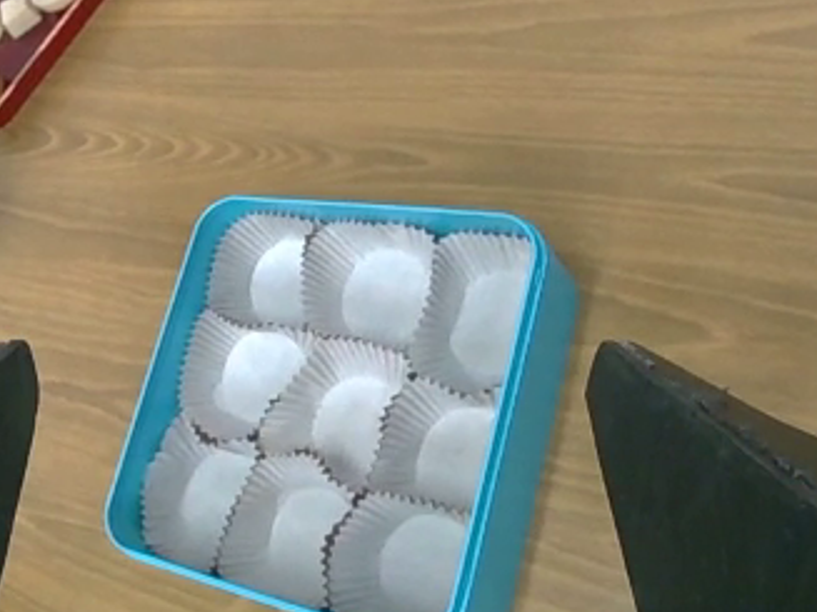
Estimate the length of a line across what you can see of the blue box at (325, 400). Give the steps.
Physical span ≈ 19.8 cm
Opposite edges: (153, 361), (545, 452)
Span in the image = √((545 − 153)² + (452 − 361)²) = 402 px
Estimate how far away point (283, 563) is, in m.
0.458
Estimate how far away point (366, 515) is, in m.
0.435
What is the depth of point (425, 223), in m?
0.457
